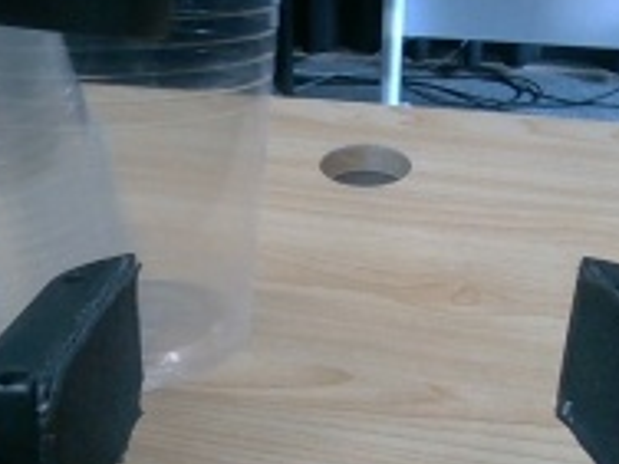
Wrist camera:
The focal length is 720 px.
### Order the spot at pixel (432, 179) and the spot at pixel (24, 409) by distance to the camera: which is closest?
The spot at pixel (24, 409)

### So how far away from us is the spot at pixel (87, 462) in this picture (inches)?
Around 3.1in

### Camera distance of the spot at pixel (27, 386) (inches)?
Around 2.6in

